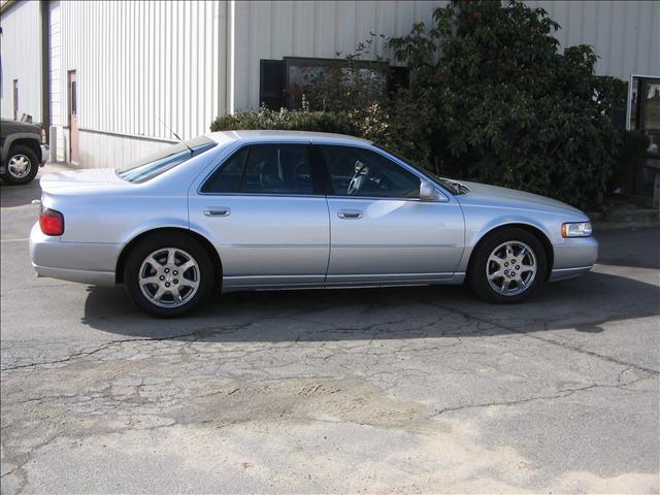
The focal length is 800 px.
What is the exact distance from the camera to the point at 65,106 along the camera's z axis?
21312 mm

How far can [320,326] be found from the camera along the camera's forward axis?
6.51 meters

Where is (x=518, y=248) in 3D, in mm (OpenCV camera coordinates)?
(1686, 5, 7133)

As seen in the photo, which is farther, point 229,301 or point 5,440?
point 229,301

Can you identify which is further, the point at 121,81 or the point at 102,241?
the point at 121,81

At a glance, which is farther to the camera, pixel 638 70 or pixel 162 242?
pixel 638 70

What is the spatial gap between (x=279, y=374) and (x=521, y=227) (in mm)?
2886

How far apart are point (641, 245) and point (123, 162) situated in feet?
33.2

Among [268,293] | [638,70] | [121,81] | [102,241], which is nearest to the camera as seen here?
[102,241]

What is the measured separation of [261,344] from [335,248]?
113cm

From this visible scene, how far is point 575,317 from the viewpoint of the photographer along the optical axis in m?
6.93

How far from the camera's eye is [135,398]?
491cm

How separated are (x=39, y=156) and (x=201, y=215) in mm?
10982

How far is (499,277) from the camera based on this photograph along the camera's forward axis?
714cm

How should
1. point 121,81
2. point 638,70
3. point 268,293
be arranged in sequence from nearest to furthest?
1. point 268,293
2. point 638,70
3. point 121,81

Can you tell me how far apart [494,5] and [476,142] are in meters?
2.20

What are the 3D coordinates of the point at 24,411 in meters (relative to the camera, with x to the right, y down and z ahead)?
(-1.80, 0.97, 4.68)

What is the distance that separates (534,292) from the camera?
7633 mm

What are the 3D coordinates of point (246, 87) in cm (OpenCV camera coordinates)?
(-116, -224, 1111)

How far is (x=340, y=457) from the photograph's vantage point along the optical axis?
418 cm

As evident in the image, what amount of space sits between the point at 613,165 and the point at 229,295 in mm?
6740

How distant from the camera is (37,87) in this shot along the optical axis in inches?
963

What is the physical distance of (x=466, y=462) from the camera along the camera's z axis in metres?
4.13
